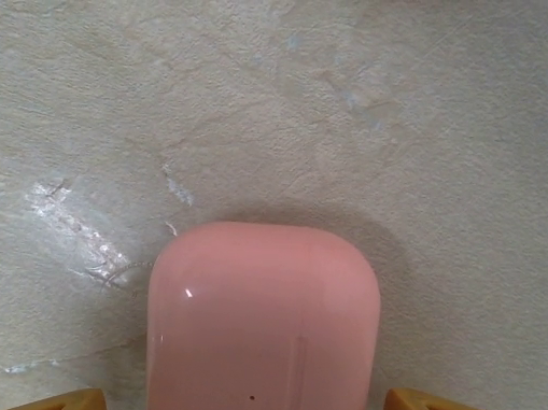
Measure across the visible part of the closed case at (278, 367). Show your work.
Physical size: about 4.3 cm
Endpoints: (147, 356), (370, 376)
Size in pixels = sqrt((370 - 147)^2 + (376 - 356)^2) = 224 px
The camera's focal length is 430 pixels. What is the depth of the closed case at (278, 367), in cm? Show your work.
Distance = focal length * physical size / size in pixels = 430 * 4.3 / 224 = 8.3 cm
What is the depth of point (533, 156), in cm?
8.4
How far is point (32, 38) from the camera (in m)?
0.088
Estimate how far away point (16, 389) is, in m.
0.106
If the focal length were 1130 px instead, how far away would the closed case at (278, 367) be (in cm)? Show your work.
Distance = focal length * physical size / size in pixels = 1130 * 4.3 / 224 = 21.7 cm
